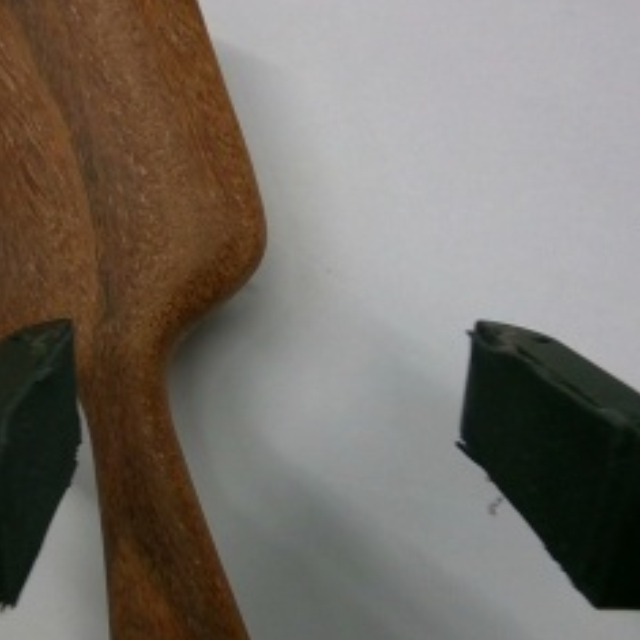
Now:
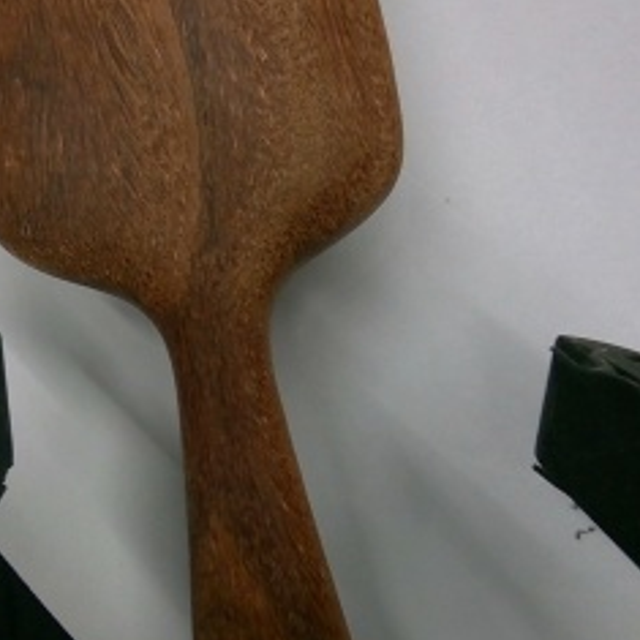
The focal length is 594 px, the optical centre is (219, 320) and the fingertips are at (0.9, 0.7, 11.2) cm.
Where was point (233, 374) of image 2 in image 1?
[132, 420]
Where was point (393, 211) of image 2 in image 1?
[280, 283]
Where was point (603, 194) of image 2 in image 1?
[458, 253]
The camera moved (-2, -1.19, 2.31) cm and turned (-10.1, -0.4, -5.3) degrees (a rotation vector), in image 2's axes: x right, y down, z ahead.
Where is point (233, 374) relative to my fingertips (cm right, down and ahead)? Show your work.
Match in image 1: (132, 420)
Lens distortion: small
Without the rotation = (132, 420) rotated by (10.1, 0.4, 5.3) degrees = (133, 306)
Parallax in x = 133 - 233 = -100 px
Pixels from centre = 133 - 219 = -86 px
Depth = (focal length * move right - pixels from centre * move ahead) / parallax = (594 * (-2) - (-86) * 2.31) / (-100) = (-1188 - (-198.66)) / (-100) = -989.34 / (-100) = 9.9 cm
Right of the camera = (x - centre x) * depth / focal length = (233 - 219) * 9.9 / 594 = 0.2 cm
Down from the camera = (y - centre y) * depth / focal length = (374 - 320) * 9.9 / 594 = 0.9 cm
From the fingertips = (right, down, depth) - fingertips = (0.2, 0.9, 9.9) - (0.9, 0.7, 11.2) = (-0.7, 0.2, -1.3) cm
Would the fingertips close on that exact spot? yes
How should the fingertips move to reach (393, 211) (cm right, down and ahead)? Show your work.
Match in image 1: (280, 283)
Lens distortion: small
Without the rotation = (280, 283) rotated by (10.1, 0.4, 5.3) degrees = (294, 182)
Parallax in x = 294 - 393 = -99 px
Pixels from centre = 294 - 219 = 75 px
Depth = (focal length * move right - pixels from centre * move ahead) / parallax = (594 * (-2) - 75 * 2.31) / (-99) = (-1188 - 173.25) / (-99) = -1361.25 / (-99) = 13.8 cm
Right of the camera = (x - centre x) * depth / focal length = (393 - 219) * 13.8 / 594 = 4.0 cm
Down from the camera = (y - centre y) * depth / focal length = (211 - 320) * 13.8 / 594 = -2.5 cm
From the fingertips = (right, down, depth) - fingertips = (4.0, -2.5, 13.8) - (0.9, 0.7, 11.2) = (3.1, -3.2, 2.6) cm
Would the fingertips close on that exact spot? no
